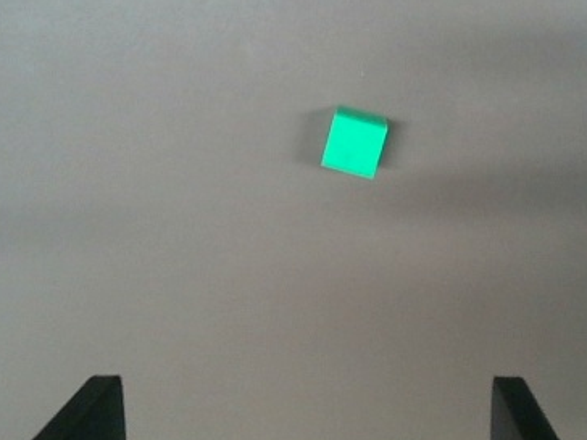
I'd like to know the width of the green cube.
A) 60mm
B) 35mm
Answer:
B)
